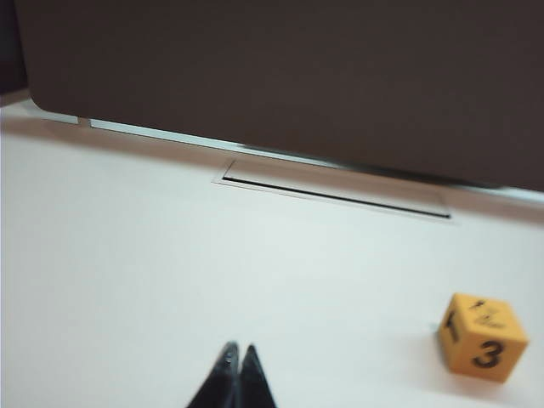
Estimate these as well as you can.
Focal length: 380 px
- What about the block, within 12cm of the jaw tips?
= no
